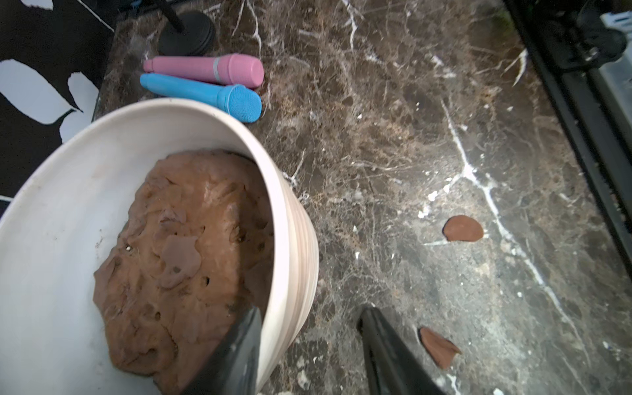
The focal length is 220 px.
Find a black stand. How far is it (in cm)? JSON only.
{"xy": [187, 36], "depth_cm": 40.1}
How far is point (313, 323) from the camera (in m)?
0.252
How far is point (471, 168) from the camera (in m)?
0.269
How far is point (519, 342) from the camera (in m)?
0.216
